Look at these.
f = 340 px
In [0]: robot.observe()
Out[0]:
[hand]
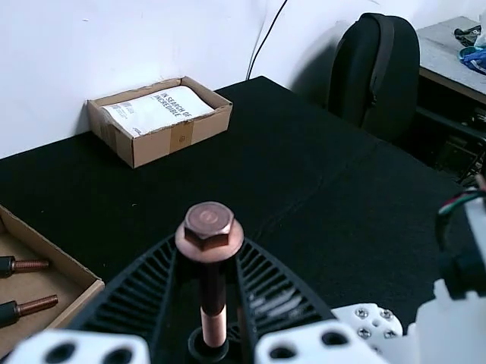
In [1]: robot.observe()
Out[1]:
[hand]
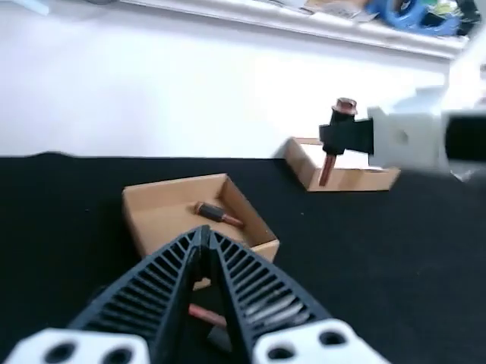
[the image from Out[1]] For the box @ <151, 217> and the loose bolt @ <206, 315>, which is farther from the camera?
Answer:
The box
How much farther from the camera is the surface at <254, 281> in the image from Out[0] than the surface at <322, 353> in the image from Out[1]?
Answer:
23 millimeters
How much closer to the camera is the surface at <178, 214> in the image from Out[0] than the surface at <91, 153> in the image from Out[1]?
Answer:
116 millimeters
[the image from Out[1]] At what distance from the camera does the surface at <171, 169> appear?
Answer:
591 millimeters
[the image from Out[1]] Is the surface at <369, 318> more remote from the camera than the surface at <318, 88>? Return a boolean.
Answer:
False
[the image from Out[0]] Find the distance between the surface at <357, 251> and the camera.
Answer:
452 millimeters
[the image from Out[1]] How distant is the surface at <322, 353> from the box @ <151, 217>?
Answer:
421 millimeters
